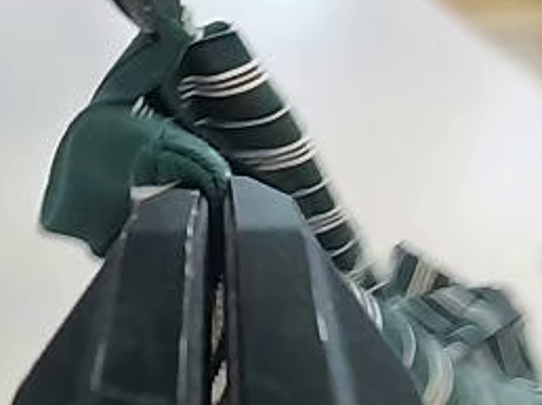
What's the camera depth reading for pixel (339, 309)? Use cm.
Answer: 6.8 centimeters
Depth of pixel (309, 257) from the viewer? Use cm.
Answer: 7.4 centimeters
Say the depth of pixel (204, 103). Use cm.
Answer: 16.6 centimeters
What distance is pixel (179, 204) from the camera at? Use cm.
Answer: 8.4 centimeters
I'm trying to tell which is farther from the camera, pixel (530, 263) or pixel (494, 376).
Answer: Pixel (530, 263)
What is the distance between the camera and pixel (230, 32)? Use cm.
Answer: 17.6 centimeters
